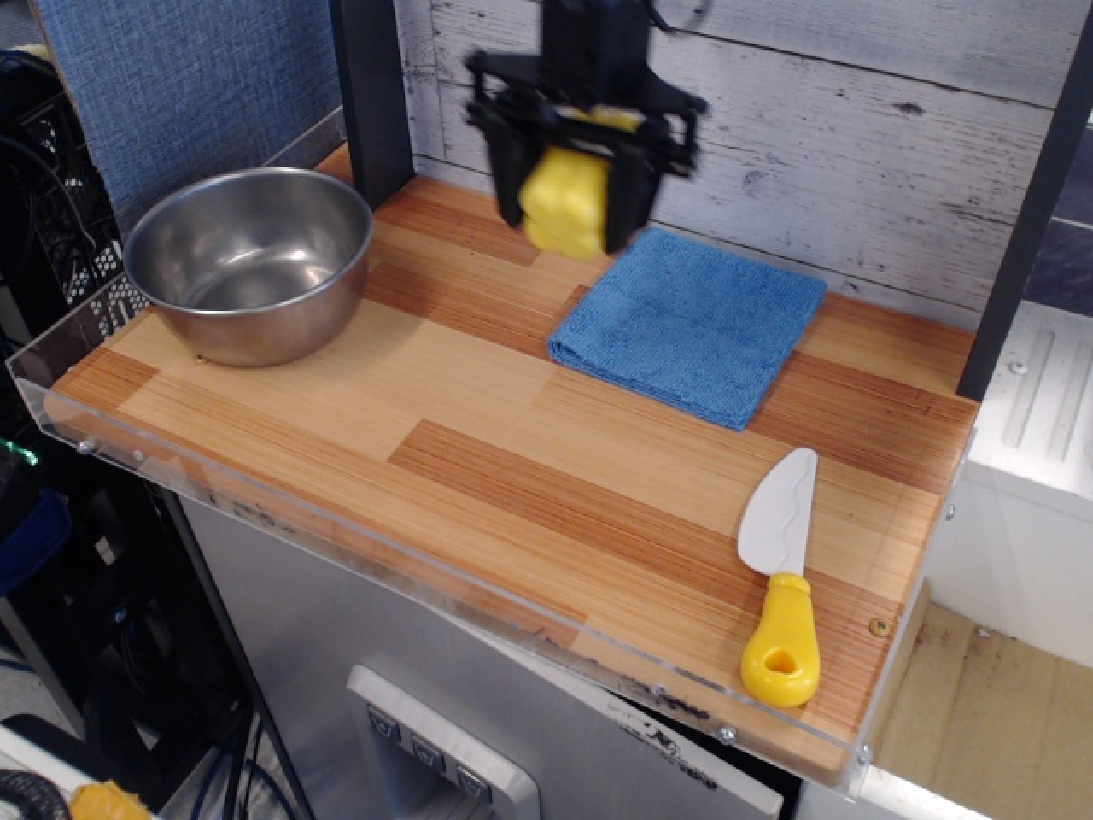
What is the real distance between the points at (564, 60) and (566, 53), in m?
0.003
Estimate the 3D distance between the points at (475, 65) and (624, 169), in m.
0.075
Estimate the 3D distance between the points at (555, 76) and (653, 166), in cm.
5.1
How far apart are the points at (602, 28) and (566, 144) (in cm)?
5.6
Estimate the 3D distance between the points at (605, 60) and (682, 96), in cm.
3.4
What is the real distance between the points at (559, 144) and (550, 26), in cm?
5.1
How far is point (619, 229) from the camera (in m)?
0.425
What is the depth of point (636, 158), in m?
0.400
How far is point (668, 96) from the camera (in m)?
0.397
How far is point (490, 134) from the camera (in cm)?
42.4
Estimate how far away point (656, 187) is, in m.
0.431
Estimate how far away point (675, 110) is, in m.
0.389
